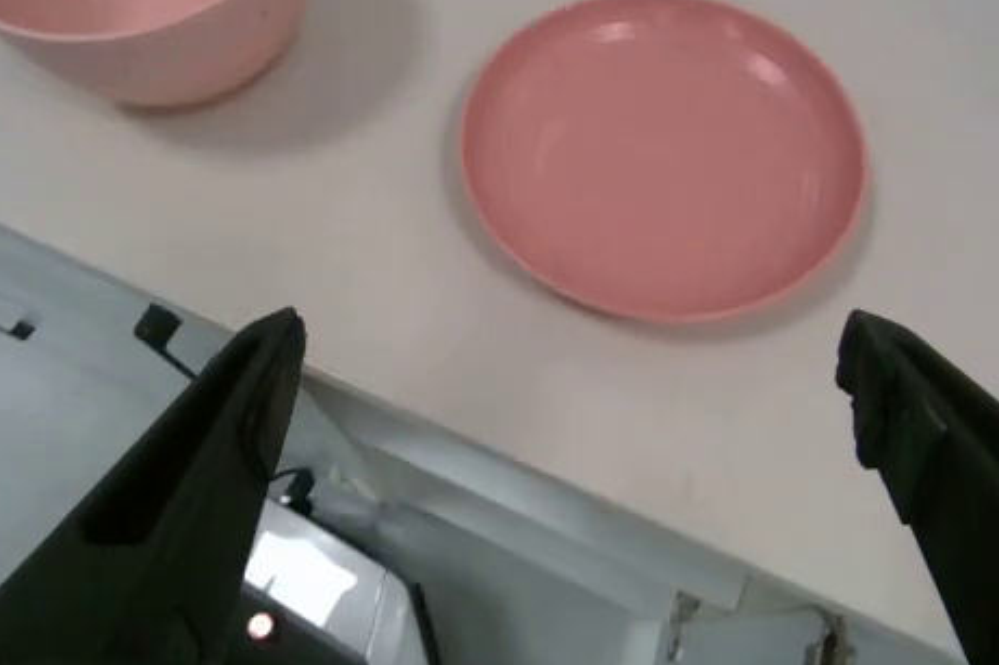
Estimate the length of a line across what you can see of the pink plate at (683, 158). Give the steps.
Physical span: about 16.9 cm
Edges: (464, 158), (863, 158)
Apparent span = 863 - 464 = 399 px
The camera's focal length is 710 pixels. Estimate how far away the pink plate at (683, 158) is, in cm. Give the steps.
Depth = focal length * physical span / apparent span = 710 * 16.9 / 399 = 30.1 cm
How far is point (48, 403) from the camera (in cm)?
111.7
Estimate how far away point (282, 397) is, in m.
0.110
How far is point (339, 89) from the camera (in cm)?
34.4
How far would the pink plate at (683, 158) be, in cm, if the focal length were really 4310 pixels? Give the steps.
Depth = focal length * physical span / apparent span = 4310 * 16.9 / 399 = 182.6 cm
